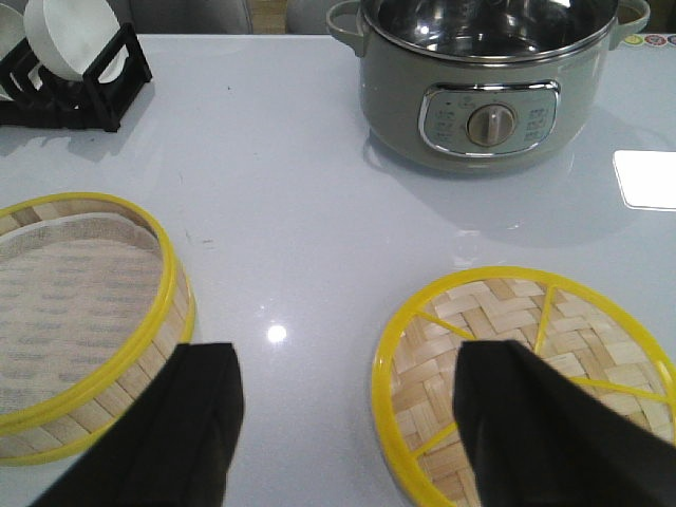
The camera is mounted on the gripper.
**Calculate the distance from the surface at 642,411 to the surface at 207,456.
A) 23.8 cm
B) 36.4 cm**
B

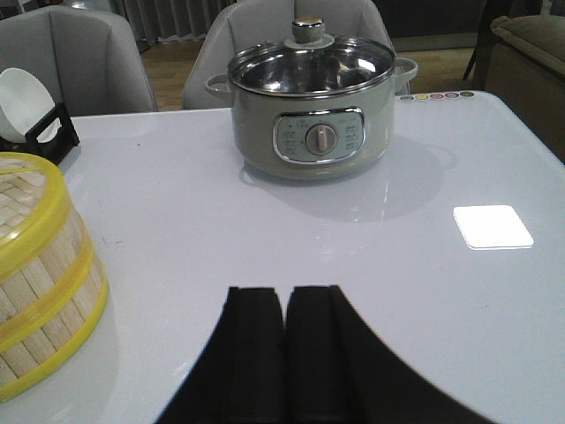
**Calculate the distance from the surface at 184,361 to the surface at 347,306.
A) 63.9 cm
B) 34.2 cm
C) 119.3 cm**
B

